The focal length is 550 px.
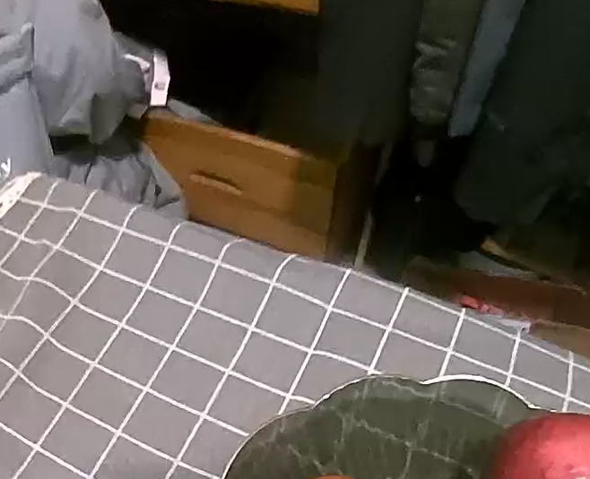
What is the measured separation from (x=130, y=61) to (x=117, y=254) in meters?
0.435

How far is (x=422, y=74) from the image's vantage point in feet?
1.734

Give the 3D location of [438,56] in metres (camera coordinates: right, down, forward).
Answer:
(0.133, -0.185, 0.509)

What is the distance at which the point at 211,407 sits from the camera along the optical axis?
304mm

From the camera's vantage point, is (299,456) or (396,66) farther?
(396,66)

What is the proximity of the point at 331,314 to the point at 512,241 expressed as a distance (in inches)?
22.72

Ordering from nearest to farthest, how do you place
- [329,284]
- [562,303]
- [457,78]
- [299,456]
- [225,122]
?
[299,456]
[329,284]
[457,78]
[562,303]
[225,122]

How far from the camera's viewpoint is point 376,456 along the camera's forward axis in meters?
0.283

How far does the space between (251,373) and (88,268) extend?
142 millimetres

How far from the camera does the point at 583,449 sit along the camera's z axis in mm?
199

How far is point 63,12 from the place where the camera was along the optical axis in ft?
1.992

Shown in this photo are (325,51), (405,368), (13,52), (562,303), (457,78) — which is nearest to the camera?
(405,368)

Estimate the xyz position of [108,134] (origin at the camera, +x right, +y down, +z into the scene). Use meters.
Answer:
(-0.247, -0.150, 0.705)

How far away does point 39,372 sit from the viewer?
309 millimetres

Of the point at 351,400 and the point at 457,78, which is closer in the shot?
the point at 351,400

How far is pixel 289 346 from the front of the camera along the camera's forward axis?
0.330 meters

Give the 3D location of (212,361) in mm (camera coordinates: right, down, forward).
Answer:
(-50, 72, 325)

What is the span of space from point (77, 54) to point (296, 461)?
1.834 feet

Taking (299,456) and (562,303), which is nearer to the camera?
(299,456)

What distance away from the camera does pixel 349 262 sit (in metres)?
0.912

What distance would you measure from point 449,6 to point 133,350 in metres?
0.404

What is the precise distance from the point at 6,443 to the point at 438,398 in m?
0.251

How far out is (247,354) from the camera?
1.076 feet
